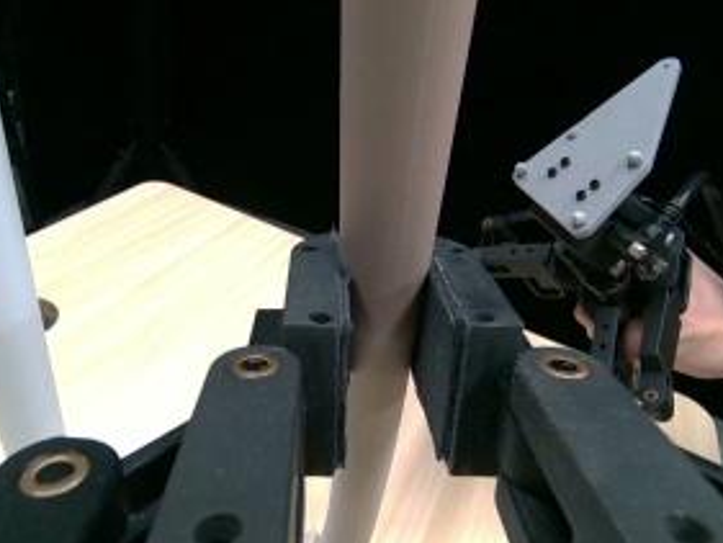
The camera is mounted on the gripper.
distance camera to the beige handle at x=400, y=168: 3.2 inches
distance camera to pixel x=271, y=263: 21.1 inches
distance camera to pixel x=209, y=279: 19.5 inches
